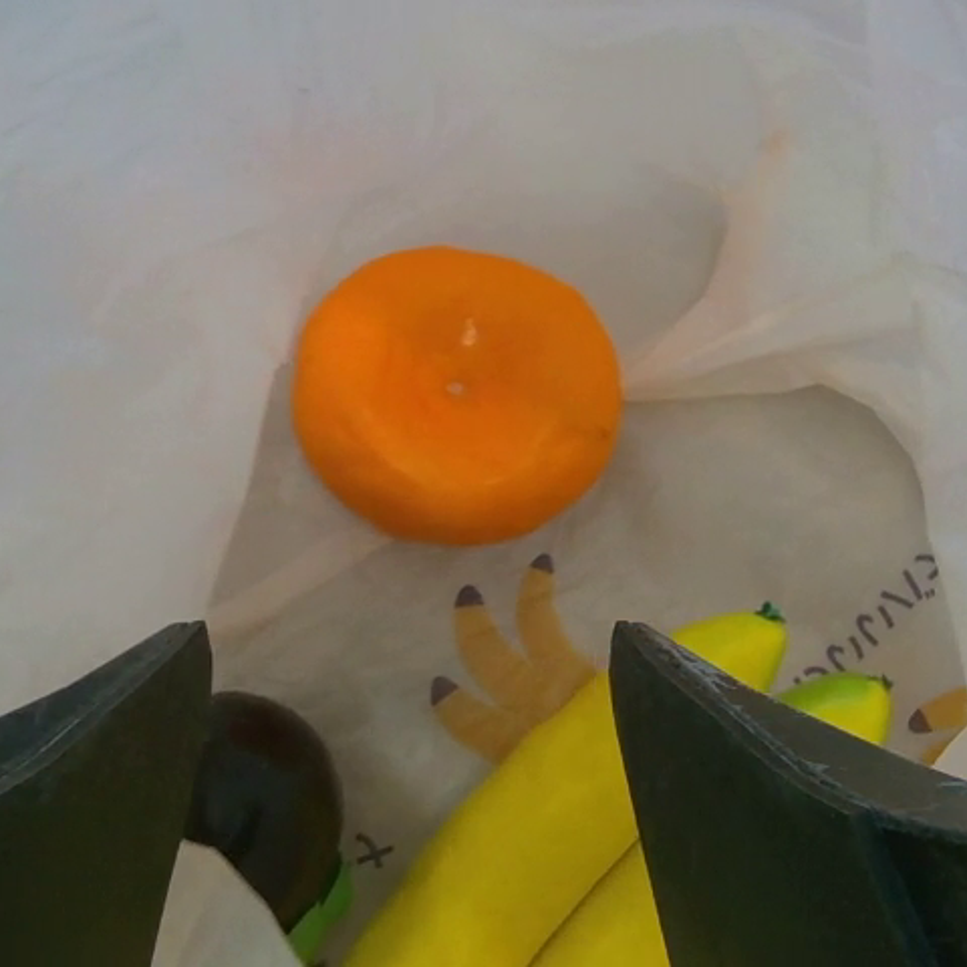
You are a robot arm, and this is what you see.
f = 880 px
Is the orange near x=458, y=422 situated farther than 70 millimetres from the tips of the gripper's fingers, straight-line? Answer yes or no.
Yes

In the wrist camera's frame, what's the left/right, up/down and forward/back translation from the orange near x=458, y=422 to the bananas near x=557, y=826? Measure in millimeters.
right by 21, down by 98, back by 42

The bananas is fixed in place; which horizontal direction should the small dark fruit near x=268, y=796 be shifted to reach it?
right

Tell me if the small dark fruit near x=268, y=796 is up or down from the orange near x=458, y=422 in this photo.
down

